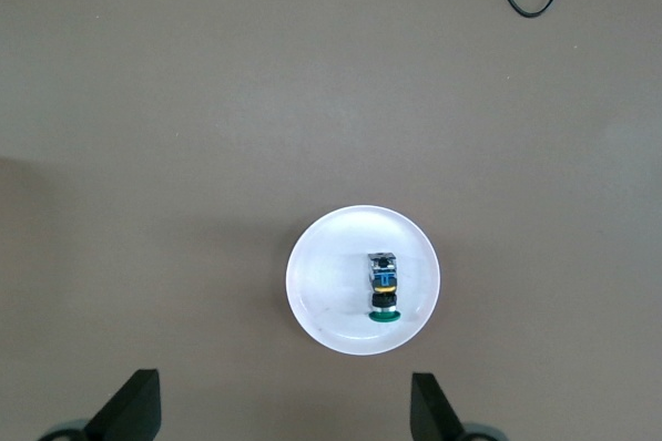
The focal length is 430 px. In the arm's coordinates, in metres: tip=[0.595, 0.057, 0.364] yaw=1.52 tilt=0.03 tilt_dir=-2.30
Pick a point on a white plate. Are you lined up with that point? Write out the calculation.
White plate: at (328, 286)
Where the gripper would land: (311, 246)
Offset right in the image ≈ 0.020 m
Offset up in the image ≈ -0.052 m
Image right, in the arm's axes = (cos(yaw), sin(yaw)) = (cos(1.52), sin(1.52)) = (0.051, 0.999)
Image up, in the arm's axes = (-sin(yaw), cos(yaw)) = (-0.999, 0.051)
Move = offset right × image right + offset up × image up = 0.020 × (0.051, 0.999) + (-0.052) × (-0.999, 0.051) = (0.053, 0.017) m
New position = tip + move = (0.595, 0.057) + (0.053, 0.017) = (0.648, 0.074) m
Length of the move = √(0.053² + 0.017²) = 0.056 m
Lined up (within 0.02 m)? 0.056 ≥ 0.02, so no
